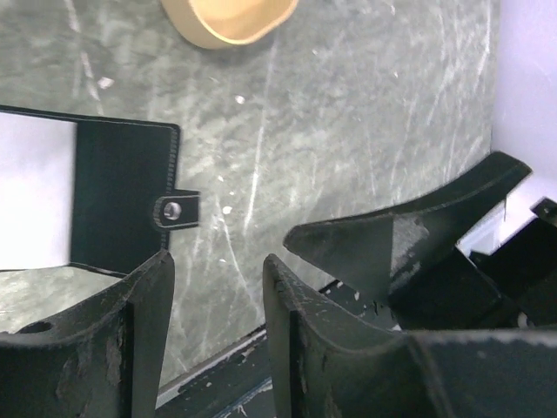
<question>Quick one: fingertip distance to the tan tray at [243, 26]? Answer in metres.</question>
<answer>approximately 0.207 m</answer>
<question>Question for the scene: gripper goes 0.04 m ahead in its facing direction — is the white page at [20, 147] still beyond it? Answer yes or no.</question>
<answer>yes</answer>
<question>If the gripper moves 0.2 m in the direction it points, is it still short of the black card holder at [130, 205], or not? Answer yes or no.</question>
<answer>no</answer>
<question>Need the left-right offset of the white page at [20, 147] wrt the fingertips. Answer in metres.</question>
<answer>left 0.128 m</answer>
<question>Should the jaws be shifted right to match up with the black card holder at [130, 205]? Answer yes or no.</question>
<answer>no</answer>
